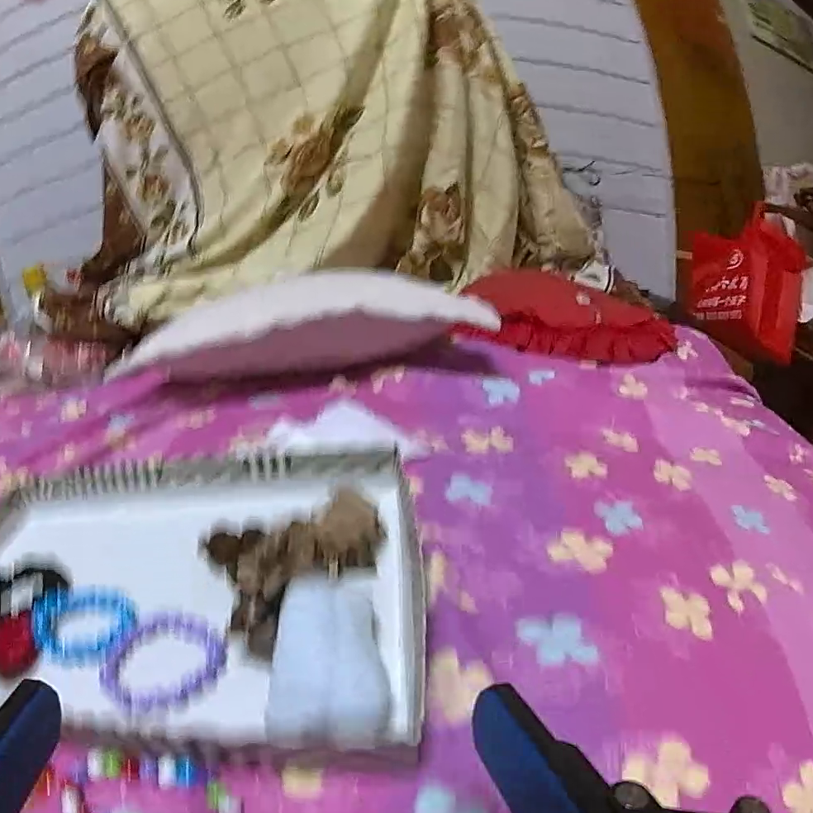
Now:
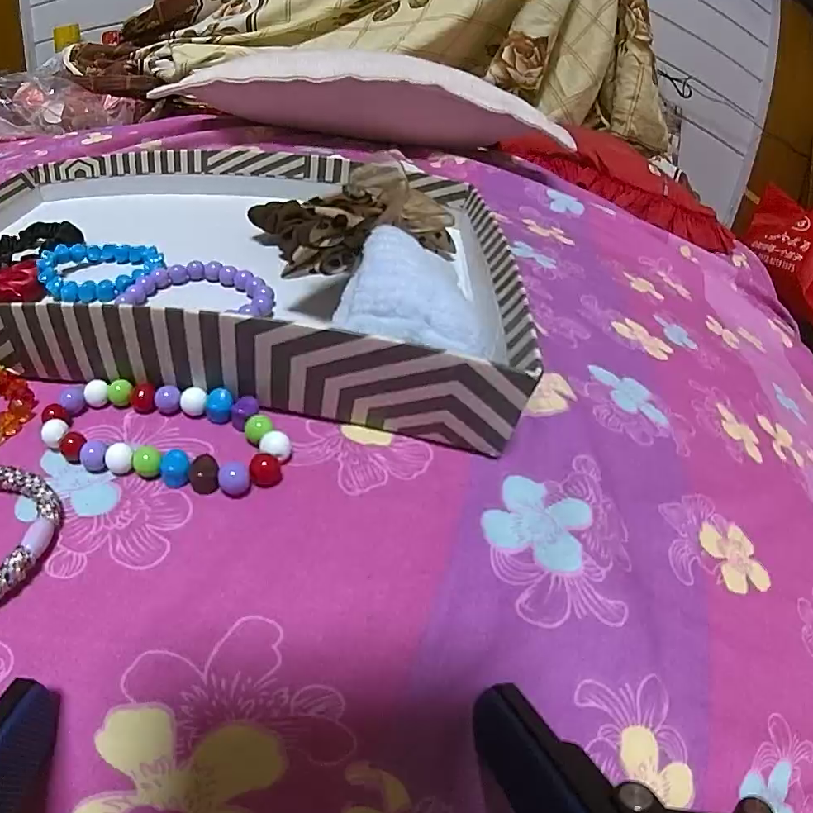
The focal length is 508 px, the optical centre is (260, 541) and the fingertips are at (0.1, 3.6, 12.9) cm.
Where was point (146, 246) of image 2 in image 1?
[120, 593]
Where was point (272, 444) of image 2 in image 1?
out of view
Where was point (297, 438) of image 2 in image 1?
[247, 797]
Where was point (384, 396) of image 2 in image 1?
[306, 763]
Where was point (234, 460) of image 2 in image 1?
out of view
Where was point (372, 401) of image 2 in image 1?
[299, 759]
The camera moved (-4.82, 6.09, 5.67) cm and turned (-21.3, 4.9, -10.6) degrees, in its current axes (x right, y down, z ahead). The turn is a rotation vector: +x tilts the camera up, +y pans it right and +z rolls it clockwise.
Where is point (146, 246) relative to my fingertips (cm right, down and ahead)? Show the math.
In image 1: (120, 593)
Lens distortion: too large to triangulate
Depth ≈ 23.4 cm
Right of the camera ≈ -6.1 cm
Down from the camera ≈ -15.8 cm
From the fingertips = (right, down, depth) - fingertips = (-6.1, -15.8, 23.4) - (0.1, 3.6, 12.9) = (-6.2, -19.4, 10.5) cm
Would the fingertips close on that exact spot? no
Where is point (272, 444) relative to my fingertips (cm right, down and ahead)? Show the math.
In image 1: out of view, so can't triangulate
Depth ≈ 15.3 cm
Right of the camera = (x - centre x) × depth / focal length = (272 - 260) × 15.3 / 508 = 0.4 cm
Down from the camera = (y - centre y) × depth / focal length = (444 - 541) × 15.3 / 508 = -2.9 cm
From the fingertips = (right, down, depth) - fingertips = (0.4, -2.9, 15.3) - (0.1, 3.6, 12.9) = (0.3, -6.5, 2.4) cm
Would the fingertips close on that exact spot? no
